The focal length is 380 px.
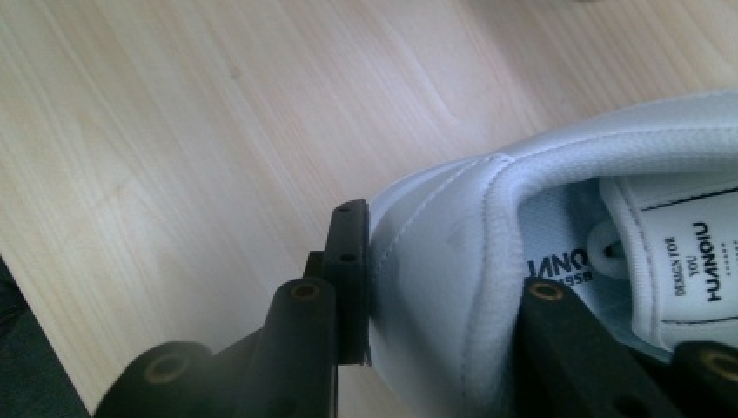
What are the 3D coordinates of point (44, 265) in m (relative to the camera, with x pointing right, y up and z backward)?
(-0.165, -0.029, -0.191)

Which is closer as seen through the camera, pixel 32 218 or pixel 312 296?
pixel 312 296

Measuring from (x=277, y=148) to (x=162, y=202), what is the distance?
6.4cm

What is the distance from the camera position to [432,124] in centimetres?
18.5

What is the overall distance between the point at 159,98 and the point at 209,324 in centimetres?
11.7

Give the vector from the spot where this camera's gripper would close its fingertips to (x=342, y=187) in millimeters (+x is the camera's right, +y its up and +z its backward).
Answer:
(-22, 17, -74)

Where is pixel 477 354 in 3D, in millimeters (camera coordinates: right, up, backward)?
(20, -27, -69)

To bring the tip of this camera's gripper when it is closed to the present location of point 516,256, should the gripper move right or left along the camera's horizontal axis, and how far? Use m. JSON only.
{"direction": "right", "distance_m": 0.020}

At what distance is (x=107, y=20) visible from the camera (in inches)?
7.66

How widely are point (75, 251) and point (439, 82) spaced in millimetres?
202

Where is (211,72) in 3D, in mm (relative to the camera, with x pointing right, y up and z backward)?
(-79, 69, -191)

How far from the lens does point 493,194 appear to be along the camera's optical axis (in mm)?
83

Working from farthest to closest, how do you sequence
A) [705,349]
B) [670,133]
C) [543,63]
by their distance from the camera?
[543,63] > [670,133] > [705,349]

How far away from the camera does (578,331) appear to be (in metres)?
0.06

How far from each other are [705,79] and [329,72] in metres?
0.18

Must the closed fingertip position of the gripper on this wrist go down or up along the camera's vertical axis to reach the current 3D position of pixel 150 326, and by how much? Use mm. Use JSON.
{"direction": "down", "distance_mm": 52}

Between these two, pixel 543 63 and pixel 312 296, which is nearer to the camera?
pixel 312 296

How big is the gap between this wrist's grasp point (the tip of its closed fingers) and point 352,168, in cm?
8.0

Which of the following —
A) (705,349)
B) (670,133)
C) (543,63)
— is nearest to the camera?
(705,349)

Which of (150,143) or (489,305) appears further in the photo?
(150,143)

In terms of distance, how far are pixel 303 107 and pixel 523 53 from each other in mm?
111

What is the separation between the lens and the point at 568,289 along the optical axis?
0.240 feet

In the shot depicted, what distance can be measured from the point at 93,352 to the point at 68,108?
0.410 feet

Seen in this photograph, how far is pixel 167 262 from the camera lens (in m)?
0.19

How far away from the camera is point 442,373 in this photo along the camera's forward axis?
74 mm

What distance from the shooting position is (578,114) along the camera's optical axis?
18.2 cm

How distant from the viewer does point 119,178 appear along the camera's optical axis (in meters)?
0.19
